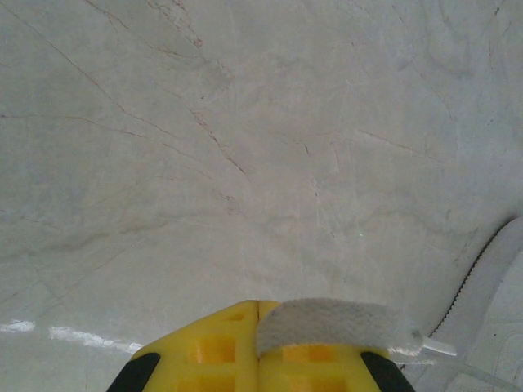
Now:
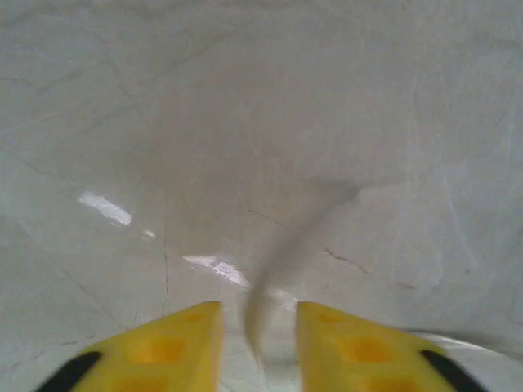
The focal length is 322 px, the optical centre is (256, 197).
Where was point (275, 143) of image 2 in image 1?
[163, 300]
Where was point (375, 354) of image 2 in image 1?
on the gripper
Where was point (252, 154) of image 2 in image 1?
[149, 311]
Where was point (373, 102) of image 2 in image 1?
[221, 263]
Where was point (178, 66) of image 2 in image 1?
[94, 273]
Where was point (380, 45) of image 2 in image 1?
[220, 233]
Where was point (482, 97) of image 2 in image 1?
[282, 245]
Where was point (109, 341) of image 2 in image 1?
on the gripper
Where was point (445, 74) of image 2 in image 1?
[259, 239]
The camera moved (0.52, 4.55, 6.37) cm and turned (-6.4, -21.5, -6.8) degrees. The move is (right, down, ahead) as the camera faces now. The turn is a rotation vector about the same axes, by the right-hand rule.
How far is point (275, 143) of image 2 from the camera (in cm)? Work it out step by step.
In image 1: (163, 300)
Lens distortion: small
With the camera's turn undone = (163, 300) rotated by (6.4, 21.5, 6.8) degrees = (278, 254)
Parallax in y = 254 - 143 = 111 px
Pixels from centre = 254 - 197 = 57 px
Depth = (focal length · move down - pixels from centre · move ahead) / parallax = (322 · 4.55 - 57 · 6.37) / 111 = (1465.1 - 363.09) / 111 = 1102.01 / 111 = 9.9 cm
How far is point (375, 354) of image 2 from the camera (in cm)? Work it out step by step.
In image 1: it moves with the camera, so can't triangulate
Depth ≈ 7.0 cm
